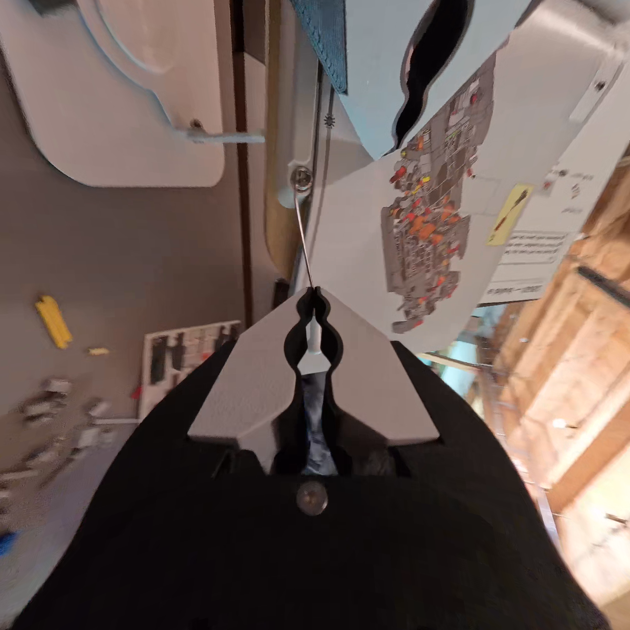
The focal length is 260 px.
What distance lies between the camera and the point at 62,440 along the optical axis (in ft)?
0.753

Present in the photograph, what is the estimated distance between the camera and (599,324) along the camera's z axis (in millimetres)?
3551

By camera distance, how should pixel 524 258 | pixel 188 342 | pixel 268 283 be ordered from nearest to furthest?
pixel 524 258 → pixel 188 342 → pixel 268 283

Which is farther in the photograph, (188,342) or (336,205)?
(188,342)

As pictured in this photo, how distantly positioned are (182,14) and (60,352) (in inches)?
11.68

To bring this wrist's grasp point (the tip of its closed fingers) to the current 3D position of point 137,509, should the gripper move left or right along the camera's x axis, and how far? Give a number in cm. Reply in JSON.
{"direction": "left", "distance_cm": 3.5}

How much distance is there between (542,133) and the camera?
0.560 feet

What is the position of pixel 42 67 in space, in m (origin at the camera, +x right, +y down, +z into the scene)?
(-0.167, -0.152, 0.162)

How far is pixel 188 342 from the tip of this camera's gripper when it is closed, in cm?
24.8

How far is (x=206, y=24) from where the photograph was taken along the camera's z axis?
0.243 m

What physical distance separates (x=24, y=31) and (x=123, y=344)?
0.220m

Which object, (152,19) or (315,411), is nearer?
(152,19)

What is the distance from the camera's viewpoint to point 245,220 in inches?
14.60

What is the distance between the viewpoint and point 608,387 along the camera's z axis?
3.318 meters

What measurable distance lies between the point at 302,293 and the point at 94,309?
0.689 feet

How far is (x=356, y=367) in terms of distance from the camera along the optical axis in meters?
0.083

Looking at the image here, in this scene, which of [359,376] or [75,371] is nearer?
[359,376]

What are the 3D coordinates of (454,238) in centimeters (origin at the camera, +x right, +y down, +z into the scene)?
(10.7, -5.8, 20.1)

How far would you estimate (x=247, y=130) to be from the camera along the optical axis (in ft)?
1.075

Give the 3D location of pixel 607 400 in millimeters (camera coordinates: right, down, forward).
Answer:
(3636, 1068, 3289)

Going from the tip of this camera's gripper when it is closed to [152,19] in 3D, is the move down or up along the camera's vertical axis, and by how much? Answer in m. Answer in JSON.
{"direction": "up", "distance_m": 0.207}

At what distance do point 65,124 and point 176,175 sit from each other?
87 mm

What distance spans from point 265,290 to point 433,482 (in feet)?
1.424

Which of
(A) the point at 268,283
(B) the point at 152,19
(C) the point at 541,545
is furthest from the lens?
(A) the point at 268,283

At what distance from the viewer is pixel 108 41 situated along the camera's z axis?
0.182m

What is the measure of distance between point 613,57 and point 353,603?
0.286 metres

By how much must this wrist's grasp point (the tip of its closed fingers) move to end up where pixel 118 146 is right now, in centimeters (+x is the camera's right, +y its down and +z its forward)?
(-15.5, -11.8, 5.5)
